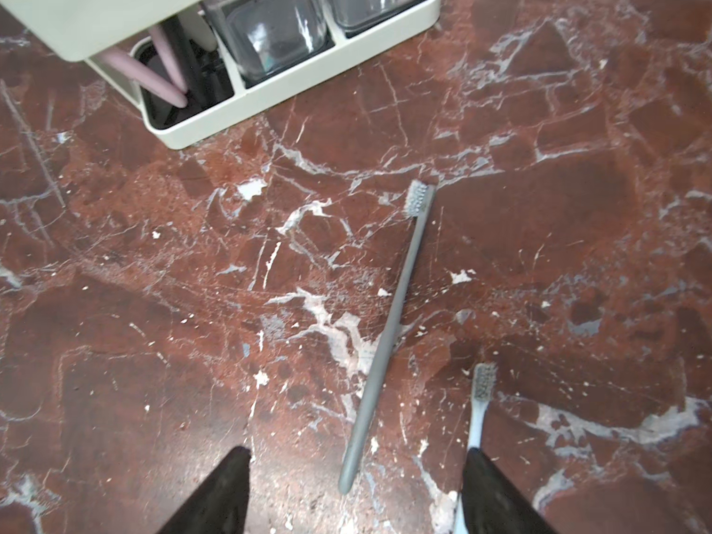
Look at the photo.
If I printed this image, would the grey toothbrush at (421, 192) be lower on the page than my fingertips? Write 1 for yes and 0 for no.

0.

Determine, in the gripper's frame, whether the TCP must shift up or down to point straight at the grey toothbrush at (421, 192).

Go up.

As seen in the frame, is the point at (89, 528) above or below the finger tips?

The point at (89, 528) appears below the finger tips in the frame.

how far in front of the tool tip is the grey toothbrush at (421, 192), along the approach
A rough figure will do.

The grey toothbrush at (421, 192): 15 centimeters.

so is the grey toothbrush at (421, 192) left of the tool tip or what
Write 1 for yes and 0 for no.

0

